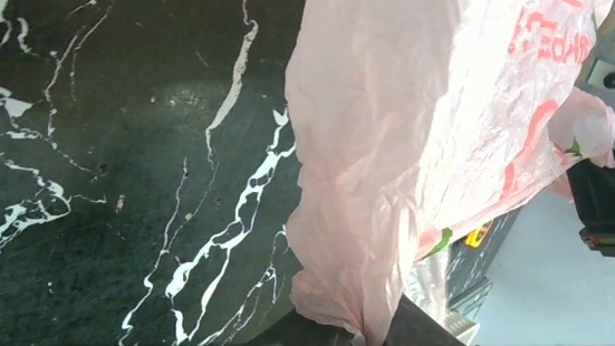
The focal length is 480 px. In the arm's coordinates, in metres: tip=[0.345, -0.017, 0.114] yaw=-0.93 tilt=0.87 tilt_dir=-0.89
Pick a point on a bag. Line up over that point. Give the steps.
Bag: at (417, 30)
Going straight down, the gripper lands at: (174, 126)
Error right in the picture: about 0.023 m
Error up in the picture: about 0.065 m
Picture right, in the arm's axes = (cos(yaw), sin(yaw)) = (cos(-0.93), sin(-0.93)) = (0.598, -0.802)
Picture up, in the arm's axes = (-sin(yaw), cos(yaw)) = (0.802, 0.598)
Move = error right * picture right + error up * picture up = 0.023 * (0.598, -0.802) + 0.065 * (0.802, 0.598) = (0.066, 0.020) m
New position = tip + move = (0.345, -0.017) + (0.066, 0.020) = (0.411, 0.003) m
Length of the move = sqrt(0.066^2 + 0.020^2) = 0.069 m
Lined up to begin with (within 0.02 m)? 0.069 >= 0.02, so no
